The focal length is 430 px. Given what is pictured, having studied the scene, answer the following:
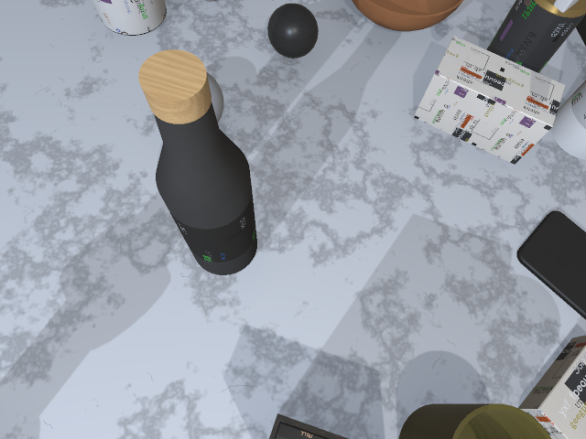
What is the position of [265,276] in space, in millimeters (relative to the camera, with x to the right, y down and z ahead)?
(-25, 53, 405)

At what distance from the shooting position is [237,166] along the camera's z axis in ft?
0.892

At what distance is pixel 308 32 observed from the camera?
466mm

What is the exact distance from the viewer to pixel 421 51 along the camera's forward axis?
0.523 m

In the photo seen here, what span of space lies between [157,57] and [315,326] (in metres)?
0.263

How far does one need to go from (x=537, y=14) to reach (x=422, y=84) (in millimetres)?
136

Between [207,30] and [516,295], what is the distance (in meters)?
0.449

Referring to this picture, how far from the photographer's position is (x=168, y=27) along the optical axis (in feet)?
1.696

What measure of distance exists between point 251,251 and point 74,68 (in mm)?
293

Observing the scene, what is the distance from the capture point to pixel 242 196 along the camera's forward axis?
28.4 centimetres

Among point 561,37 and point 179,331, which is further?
point 561,37

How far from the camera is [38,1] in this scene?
0.523 m

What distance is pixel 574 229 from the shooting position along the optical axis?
42.7 centimetres

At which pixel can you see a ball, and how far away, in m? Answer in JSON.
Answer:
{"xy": [292, 30], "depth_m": 0.461}

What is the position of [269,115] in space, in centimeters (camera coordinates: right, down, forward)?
(-2.5, -11.3, 47.5)

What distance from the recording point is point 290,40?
1.530ft
